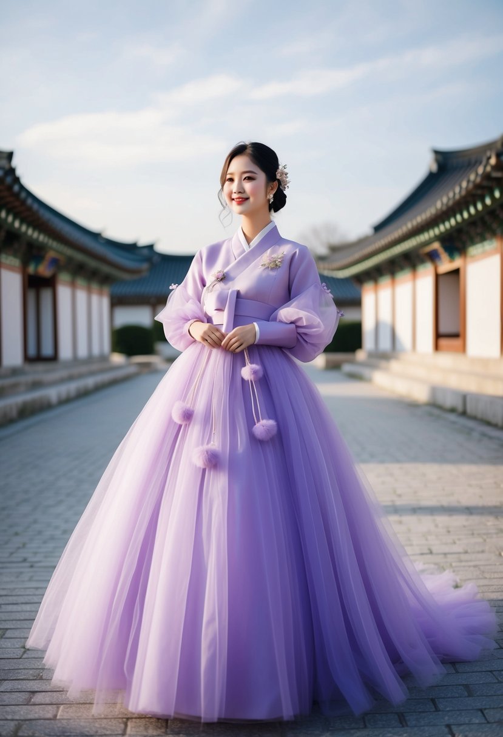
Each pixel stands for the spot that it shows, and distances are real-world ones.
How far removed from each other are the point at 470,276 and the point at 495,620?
35.6ft

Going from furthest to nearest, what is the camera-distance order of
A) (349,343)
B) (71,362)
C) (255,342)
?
(349,343) > (71,362) > (255,342)

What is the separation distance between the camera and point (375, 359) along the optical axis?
2172cm

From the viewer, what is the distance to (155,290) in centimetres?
3719

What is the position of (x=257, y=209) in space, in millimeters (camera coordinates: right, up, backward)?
(25, 664, -2775)

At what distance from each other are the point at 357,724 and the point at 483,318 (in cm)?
1075

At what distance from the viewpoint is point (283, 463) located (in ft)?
8.04

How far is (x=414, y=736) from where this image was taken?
215 cm

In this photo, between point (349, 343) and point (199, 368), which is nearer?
point (199, 368)

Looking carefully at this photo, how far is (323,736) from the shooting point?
2145 millimetres

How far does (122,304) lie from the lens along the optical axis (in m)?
35.9

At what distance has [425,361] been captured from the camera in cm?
1614

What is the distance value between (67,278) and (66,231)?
11.8 feet

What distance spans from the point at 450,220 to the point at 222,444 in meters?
11.4

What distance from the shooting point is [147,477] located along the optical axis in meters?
2.43

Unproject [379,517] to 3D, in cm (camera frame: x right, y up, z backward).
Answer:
(52, -61, -272)

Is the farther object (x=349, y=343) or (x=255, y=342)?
(x=349, y=343)

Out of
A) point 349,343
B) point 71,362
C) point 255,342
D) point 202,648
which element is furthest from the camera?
point 349,343

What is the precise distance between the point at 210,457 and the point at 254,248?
0.92 metres

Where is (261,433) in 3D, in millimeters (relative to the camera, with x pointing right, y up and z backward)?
(37, -232, -2389)

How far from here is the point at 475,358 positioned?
12383 millimetres

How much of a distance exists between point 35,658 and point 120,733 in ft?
2.48

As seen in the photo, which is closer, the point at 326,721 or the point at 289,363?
the point at 326,721
